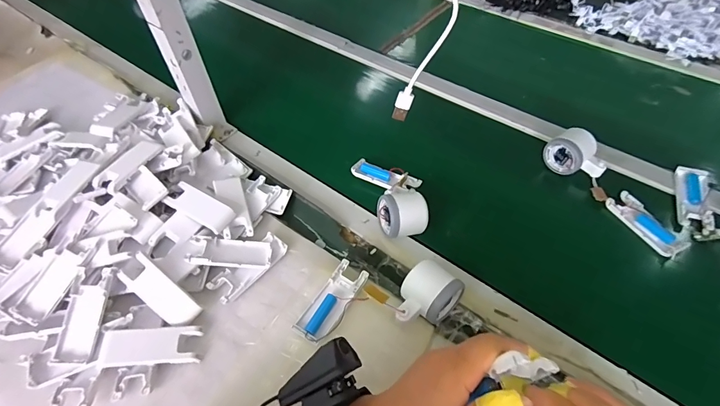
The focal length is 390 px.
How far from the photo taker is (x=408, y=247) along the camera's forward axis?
1.719ft

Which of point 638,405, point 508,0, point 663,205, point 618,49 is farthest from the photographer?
point 508,0

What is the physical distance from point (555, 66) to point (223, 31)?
3.157 ft

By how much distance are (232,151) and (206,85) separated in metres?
0.11

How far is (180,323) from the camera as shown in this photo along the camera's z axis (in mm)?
453

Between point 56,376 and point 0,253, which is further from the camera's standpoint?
point 0,253

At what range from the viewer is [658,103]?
2.349 feet

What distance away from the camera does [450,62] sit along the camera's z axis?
2.742 ft

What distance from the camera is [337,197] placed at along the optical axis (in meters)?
0.58

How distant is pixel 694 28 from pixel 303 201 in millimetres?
857

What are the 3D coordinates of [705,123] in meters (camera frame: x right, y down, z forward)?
(0.605, -0.139, 0.679)

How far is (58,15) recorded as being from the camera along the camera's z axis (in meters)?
0.90

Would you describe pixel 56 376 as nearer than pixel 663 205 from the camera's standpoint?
Yes

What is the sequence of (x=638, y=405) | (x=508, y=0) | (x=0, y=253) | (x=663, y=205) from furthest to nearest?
1. (x=508, y=0)
2. (x=663, y=205)
3. (x=0, y=253)
4. (x=638, y=405)

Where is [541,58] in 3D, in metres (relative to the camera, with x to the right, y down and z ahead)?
(0.373, -0.296, 0.797)

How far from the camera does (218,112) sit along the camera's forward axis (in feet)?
2.17

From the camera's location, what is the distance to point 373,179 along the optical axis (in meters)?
0.59

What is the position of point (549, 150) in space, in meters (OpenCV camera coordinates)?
(0.294, -0.081, 0.601)

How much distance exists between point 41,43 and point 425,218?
960 mm

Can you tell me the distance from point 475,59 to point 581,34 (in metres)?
0.25

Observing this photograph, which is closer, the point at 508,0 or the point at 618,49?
the point at 618,49

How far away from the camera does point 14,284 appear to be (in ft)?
1.53

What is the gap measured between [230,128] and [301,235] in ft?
0.88
